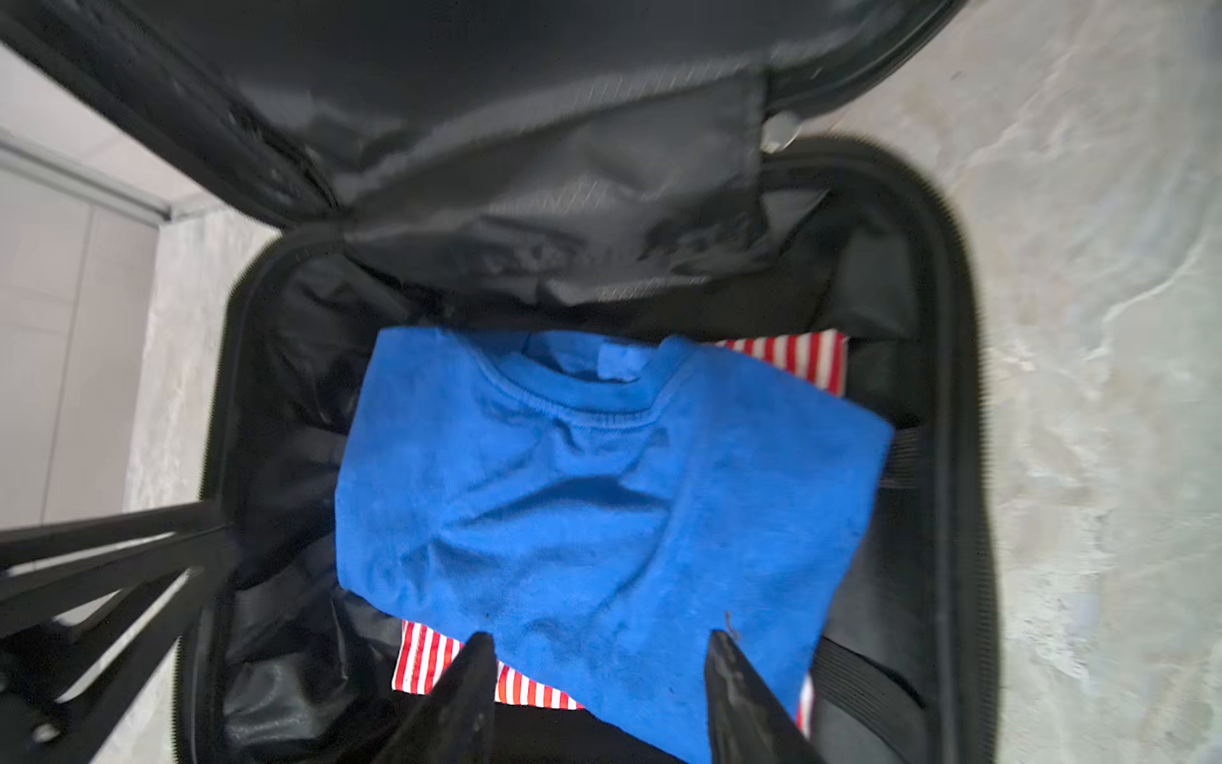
Moving the striped cloth at x=812, y=356 the greatest distance sideways to touch a side border, which border, right or left, would it touch?
Answer: Left
Compared with panning right, does panning the camera left carry more or less chance of the striped cloth at x=812, y=356 blocking the middle of the view?
Answer: Less
